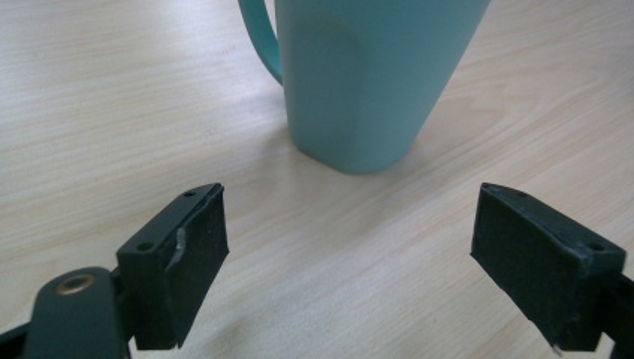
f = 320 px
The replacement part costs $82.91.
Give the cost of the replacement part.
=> The replacement part costs $82.91.
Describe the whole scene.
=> A teal mug with a handle on its left side stands on a light wood-grain surface, with its top cut off by the edge of the photo. Two black gripper fingers reach in from the lower left and lower right, with an open gap between them.
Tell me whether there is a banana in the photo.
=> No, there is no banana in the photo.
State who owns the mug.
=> The photo can't show who owns the mug, so I can't tell.
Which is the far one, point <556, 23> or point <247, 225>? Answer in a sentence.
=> Point <556, 23> is the farther one.
